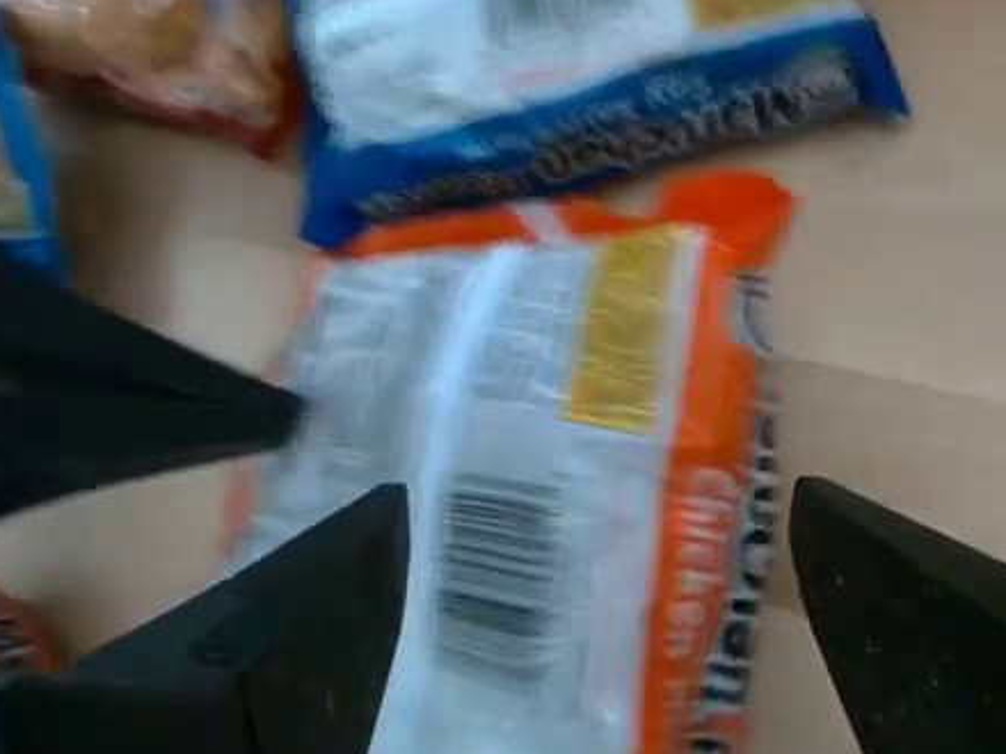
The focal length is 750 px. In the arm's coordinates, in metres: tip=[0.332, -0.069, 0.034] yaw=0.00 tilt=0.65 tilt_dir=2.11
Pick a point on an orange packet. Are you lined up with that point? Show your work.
Orange packet: pixel (536, 435)
Where the gripper would land if it went straight down: (669, 521)
Offset right in the picture ≈ -0.016 m
Offset up in the picture ≈ 0.014 m
Picture right, in the arm's axes = (cos(yaw), sin(yaw)) = (cos(0.00), sin(0.00)) = (1.000, 0.000)
Picture up, in the arm's axes = (-sin(yaw), cos(yaw)) = (0.000, 1.000)
Move = offset right * picture right + offset up * picture up = -0.016 * (1.000, 0.000) + 0.014 * (0.000, 1.000) = (-0.016, 0.014) m
Target = tip + move = (0.332, -0.069) + (-0.016, 0.014) = (0.316, -0.055) m
Distance to move = sqrt((-0.016)^2 + 0.014^2) = 0.021 m
Lined up (within 0.02 m)? 0.021 >= 0.02, so no
